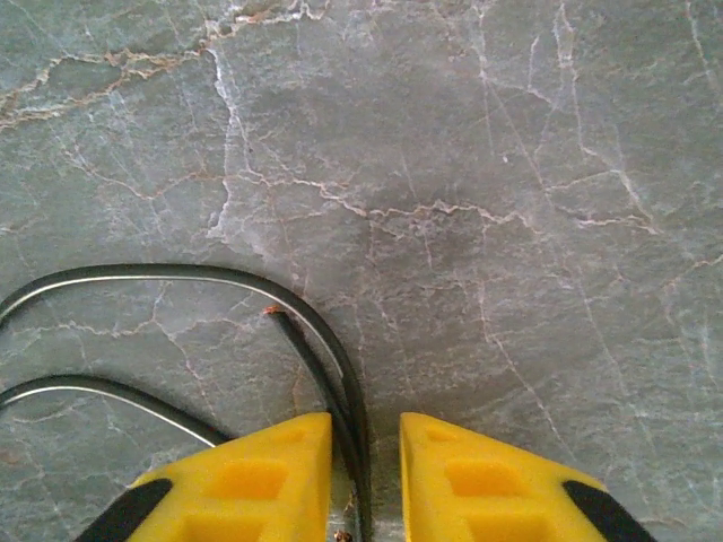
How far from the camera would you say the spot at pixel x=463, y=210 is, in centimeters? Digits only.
9.0

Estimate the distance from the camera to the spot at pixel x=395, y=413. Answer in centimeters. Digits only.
9.4

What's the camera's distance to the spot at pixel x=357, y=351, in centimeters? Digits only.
9.4

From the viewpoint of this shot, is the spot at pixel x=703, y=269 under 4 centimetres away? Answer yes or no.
no

